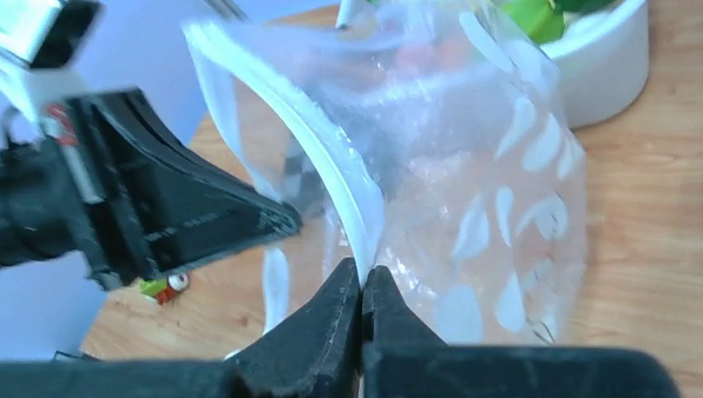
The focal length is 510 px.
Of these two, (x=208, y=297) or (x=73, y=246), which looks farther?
(x=208, y=297)

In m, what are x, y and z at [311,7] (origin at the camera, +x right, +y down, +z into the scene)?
(-0.075, -0.374, 1.002)

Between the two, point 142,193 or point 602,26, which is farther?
point 602,26

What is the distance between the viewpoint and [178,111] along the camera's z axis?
39.79 inches

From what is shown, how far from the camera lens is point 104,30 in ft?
2.966

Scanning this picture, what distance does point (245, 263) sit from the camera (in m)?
0.710

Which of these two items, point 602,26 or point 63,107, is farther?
point 602,26

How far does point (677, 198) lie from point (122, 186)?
44.1 centimetres

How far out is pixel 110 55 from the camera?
0.914 meters

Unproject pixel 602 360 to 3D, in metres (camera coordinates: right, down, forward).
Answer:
(0.017, 0.011, 0.034)

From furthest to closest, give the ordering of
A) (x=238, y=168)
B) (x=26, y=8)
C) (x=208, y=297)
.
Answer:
(x=238, y=168) → (x=208, y=297) → (x=26, y=8)

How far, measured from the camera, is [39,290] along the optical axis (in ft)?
2.747

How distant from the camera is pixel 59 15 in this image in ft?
0.792

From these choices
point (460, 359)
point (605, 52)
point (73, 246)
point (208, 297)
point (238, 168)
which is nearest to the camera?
point (460, 359)

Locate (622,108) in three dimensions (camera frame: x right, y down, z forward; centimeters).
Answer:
(27.0, -9.0, 48.8)

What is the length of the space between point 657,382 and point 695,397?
1.383 ft

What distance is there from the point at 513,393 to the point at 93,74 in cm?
99.7

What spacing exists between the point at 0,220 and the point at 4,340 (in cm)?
68.4

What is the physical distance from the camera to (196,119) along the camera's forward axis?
1039mm

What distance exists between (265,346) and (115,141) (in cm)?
20.7

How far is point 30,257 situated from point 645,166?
1.606 feet

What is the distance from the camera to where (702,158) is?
1.431 ft

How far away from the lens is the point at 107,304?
84.8 centimetres
